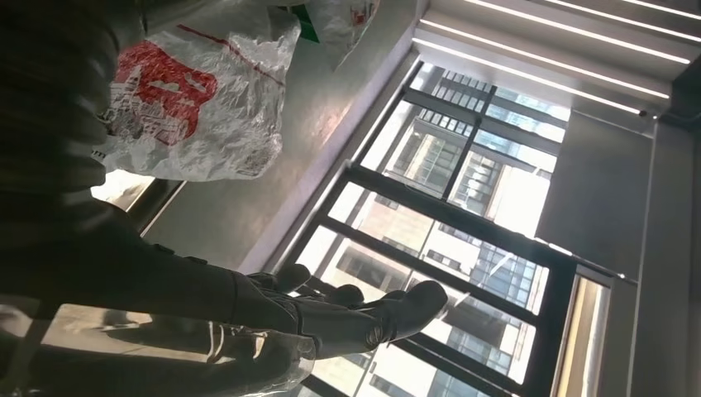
As far as I can tell, point 433,222 is 313 cm from the camera.
Seen from the camera, point 578,228 lies at a depth of 291 cm.
Along the camera's viewing axis, point 266,186 is 72 cm out.
